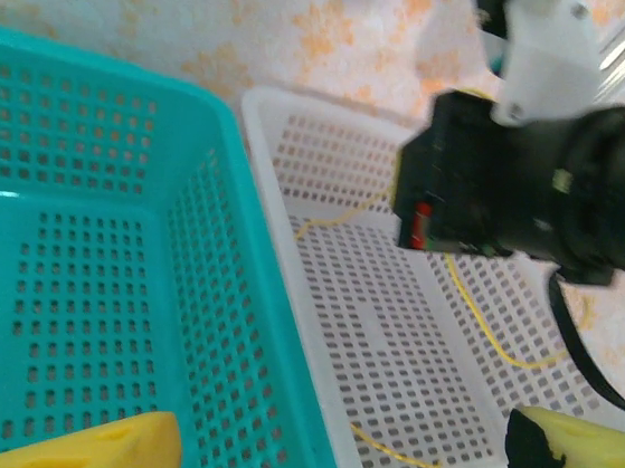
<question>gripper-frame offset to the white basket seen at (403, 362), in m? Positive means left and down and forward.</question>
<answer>[-0.053, 0.169, 0.243]</answer>
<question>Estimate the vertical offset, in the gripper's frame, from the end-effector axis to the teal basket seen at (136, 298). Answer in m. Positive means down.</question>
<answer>0.080</answer>
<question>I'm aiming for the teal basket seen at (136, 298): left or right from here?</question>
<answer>left</answer>
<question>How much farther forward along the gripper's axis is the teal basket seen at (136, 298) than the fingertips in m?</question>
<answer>0.195</answer>
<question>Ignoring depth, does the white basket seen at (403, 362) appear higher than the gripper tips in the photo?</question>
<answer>yes</answer>
